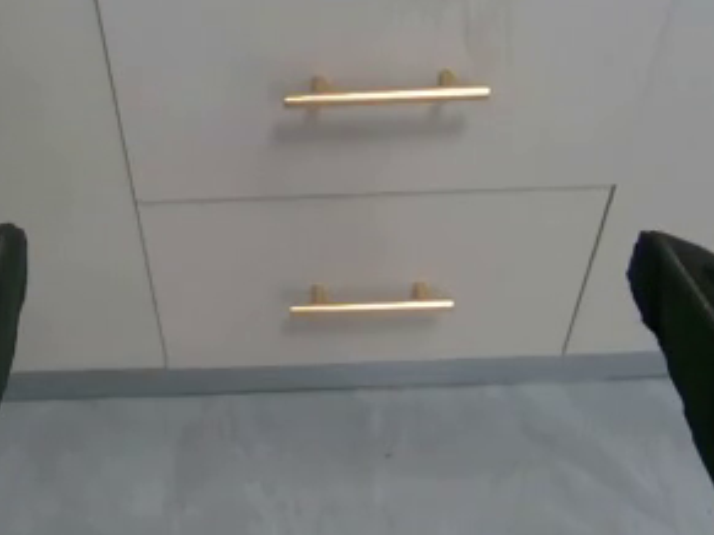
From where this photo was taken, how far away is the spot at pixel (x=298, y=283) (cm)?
Around 75.1 cm
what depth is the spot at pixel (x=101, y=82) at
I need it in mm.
Around 576 mm
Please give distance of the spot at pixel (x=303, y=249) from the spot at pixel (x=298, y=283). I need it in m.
Around 0.045 m
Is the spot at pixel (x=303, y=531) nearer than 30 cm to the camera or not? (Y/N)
N
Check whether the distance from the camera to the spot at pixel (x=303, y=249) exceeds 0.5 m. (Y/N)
Y
